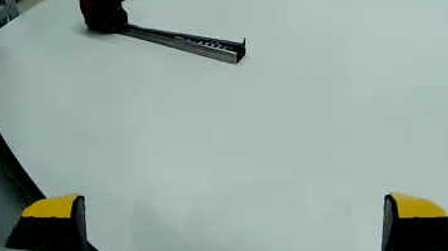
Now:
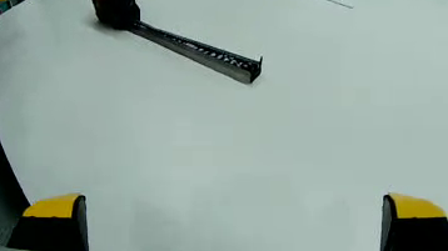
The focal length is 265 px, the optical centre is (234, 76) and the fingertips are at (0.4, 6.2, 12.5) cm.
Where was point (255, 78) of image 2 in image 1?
[241, 58]
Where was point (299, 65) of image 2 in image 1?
[281, 45]
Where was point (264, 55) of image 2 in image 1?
[247, 37]
